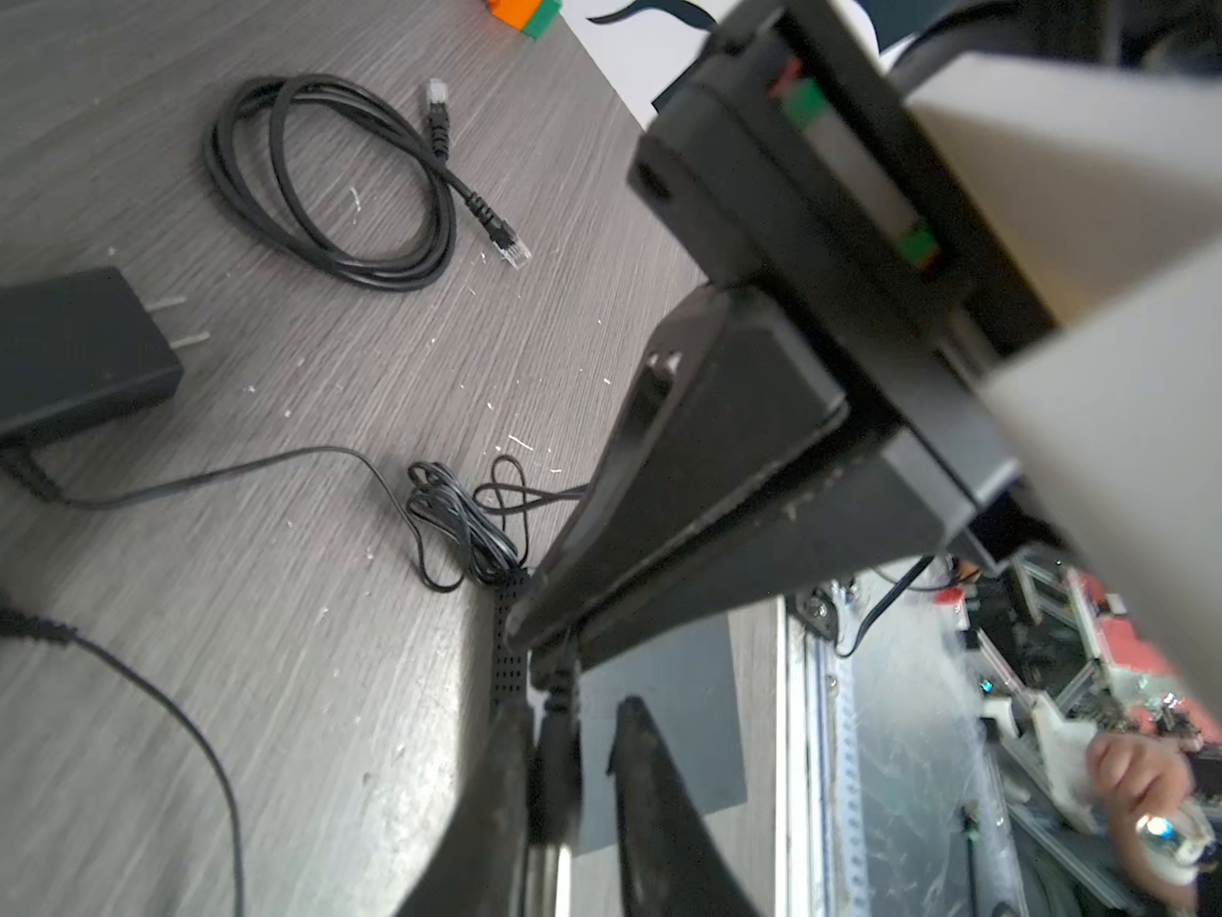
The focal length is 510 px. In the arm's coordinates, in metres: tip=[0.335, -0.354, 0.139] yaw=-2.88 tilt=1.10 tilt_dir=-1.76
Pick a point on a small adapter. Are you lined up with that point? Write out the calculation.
Small adapter: at (31, 361)
Going straight down, the gripper lands at: (330, 727)
Offset right in the picture ≈ -0.102 m
Offset up in the picture ≈ 0.080 m
Picture right, in the arm's axes = (cos(yaw), sin(yaw)) = (cos(-2.88), sin(-2.88)) = (-0.966, -0.259)
Picture up, in the arm's axes = (-sin(yaw), cos(yaw)) = (0.259, -0.966)
Move = offset right × picture right + offset up × picture up = -0.102 × (-0.966, -0.259) + 0.080 × (0.259, -0.966) = (0.119, -0.051) m
New position = tip + move = (0.335, -0.354) + (0.119, -0.051) = (0.454, -0.405) m
Distance to move = √(0.119² + (-0.051)²) = 0.129 m
Lined up (within 0.02 m)? 0.129 ≥ 0.02, so no
